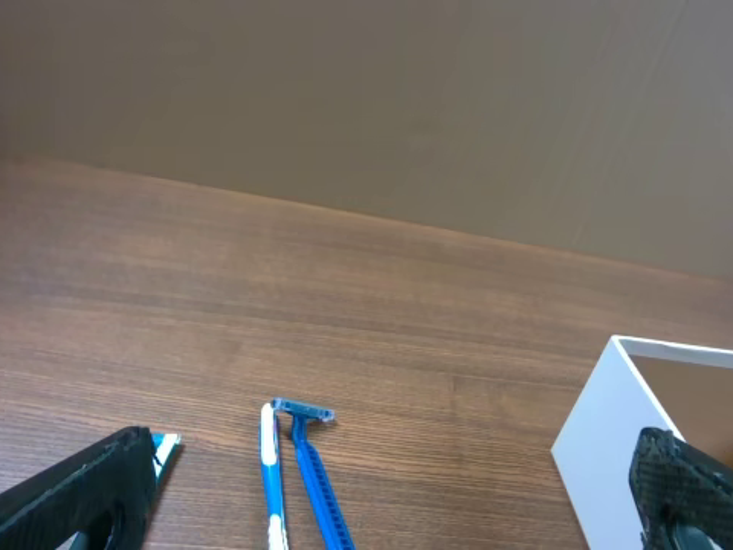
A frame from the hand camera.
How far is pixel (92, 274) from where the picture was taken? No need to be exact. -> 42 cm, roughly.
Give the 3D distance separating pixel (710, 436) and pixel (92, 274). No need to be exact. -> Roughly 49 cm in a straight line.
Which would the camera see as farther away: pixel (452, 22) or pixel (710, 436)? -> I'd go with pixel (452, 22).
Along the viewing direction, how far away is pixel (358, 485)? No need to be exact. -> Around 29 cm.
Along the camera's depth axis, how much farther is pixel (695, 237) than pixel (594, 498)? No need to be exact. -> Pixel (695, 237) is farther by 34 cm.
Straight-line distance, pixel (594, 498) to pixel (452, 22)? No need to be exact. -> Approximately 45 cm.
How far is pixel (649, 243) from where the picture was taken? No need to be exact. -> 62 cm.
